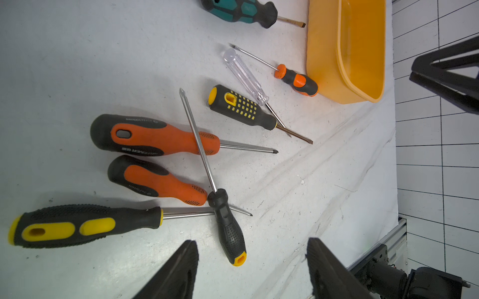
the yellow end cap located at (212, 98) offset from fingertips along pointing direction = 12 cm
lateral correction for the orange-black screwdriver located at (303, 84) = right: 8 cm
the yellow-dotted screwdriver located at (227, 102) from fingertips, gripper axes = left: 2 cm; up: 5 cm; forward: 11 cm
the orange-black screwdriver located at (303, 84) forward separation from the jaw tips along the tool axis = 20 cm
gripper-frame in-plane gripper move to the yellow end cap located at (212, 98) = left: 4 cm; up: 5 cm
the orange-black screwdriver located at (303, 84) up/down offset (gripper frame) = up: 6 cm
